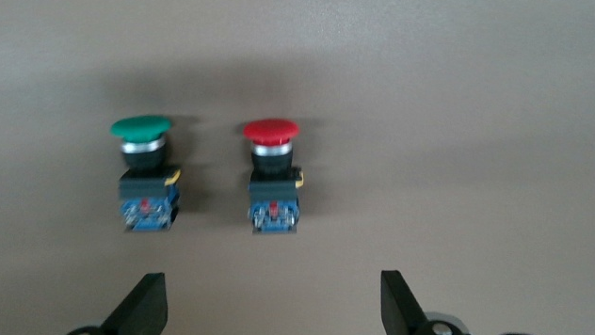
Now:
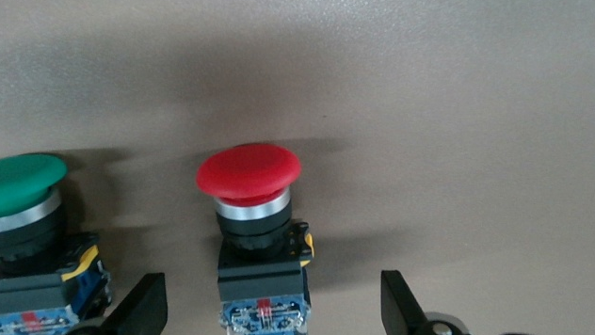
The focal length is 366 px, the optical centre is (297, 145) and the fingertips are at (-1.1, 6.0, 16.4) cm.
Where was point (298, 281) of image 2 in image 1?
[293, 193]
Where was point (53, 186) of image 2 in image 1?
[162, 133]
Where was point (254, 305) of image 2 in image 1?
[268, 206]
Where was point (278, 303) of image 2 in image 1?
[281, 206]
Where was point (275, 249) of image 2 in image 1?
[282, 175]
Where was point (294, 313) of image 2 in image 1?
[289, 215]
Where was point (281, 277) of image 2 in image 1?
[284, 190]
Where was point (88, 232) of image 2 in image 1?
[172, 165]
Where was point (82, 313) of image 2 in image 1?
[171, 206]
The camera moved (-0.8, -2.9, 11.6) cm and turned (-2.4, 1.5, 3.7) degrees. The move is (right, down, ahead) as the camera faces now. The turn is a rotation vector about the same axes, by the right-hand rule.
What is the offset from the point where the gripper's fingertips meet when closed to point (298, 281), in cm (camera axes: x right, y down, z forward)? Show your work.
Same point in image 1: (293, 193)
Lens distortion: small
With the camera's turn undone = (293, 193) rotated by (2.4, -1.5, -3.7) degrees = (286, 178)
Disparity in y = 178 - 281 = -103 px
Pixels from centre = 178 - 145 = 33 px
Depth = (focal length * move down - pixels from centre * move ahead) / disparity = (366 * (-2.9) - 33 * 11.6) / (-103) = (-1061.4 - 382.8) / (-103) = -1444.2 / (-103) = 14.0 cm
Right of the camera = (x - centre x) * depth / focal length = (298 - 297) * 14.0 / 366 = 0.0 cm
Down from the camera = (y - centre y) * depth / focal length = (281 - 145) * 14.0 / 366 = 5.2 cm
Offset = (right, down, depth) - fingertips = (0.0, 5.2, 14.0) - (-1.1, 6.0, 16.4) = (1.1, -0.8, -2.4) cm
Between the fingers? yes
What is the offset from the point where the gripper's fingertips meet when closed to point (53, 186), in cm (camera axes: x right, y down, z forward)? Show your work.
Same point in image 1: (162, 133)
Lens distortion: small
With the camera's turn undone = (162, 133) rotated by (2.4, -1.5, -3.7) degrees = (150, 127)
Disparity in x = 150 - 53 = 97 px
Pixels from centre = 150 - 297 = -147 px
Depth = (focal length * move right - pixels from centre * move ahead) / disparity = (366 * (-0.8) - (-147) * 11.6) / 97 = (-292.8 - (-1705.2)) / 97 = 1412.4 / 97 = 14.6 cm
Right of the camera ~ -9.9 cm
Down from the camera ~ 1.7 cm
Offset = (right, down, depth) - fingertips = (-9.9, 1.7, 14.6) - (-1.1, 6.0, 16.4) = (-8.8, -4.3, -1.8) cm
Between the fingers? no
